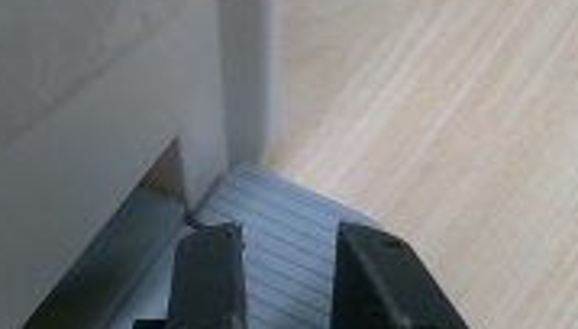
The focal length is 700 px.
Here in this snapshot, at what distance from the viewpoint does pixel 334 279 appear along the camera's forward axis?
0.10 m

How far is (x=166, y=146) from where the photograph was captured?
3.85 inches

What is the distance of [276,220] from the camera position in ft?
0.38

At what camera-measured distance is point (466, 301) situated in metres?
0.13

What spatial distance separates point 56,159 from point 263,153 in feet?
0.20

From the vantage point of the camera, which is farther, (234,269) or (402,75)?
(402,75)

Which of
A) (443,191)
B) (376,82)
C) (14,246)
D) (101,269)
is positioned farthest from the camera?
(376,82)

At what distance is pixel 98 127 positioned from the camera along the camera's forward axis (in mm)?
81

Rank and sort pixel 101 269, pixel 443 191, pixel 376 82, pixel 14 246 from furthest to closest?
pixel 376 82
pixel 443 191
pixel 101 269
pixel 14 246

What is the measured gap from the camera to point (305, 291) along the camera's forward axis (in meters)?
0.11

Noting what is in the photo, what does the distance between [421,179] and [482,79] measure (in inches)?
1.39

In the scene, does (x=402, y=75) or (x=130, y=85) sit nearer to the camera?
(x=130, y=85)

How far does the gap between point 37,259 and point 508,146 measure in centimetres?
10.9

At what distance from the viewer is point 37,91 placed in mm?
77

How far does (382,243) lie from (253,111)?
36mm

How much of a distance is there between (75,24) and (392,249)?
47mm

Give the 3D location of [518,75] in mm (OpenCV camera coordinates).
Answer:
(53, -20, 172)

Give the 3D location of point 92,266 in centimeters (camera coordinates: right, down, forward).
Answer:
(-3.0, 1.5, 10.2)

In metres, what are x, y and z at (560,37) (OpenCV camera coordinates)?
(0.065, -0.030, 0.181)

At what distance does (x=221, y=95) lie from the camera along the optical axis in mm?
106

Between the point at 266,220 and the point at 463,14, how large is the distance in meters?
0.10

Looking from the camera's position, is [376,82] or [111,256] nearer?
[111,256]

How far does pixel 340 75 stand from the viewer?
17.3cm
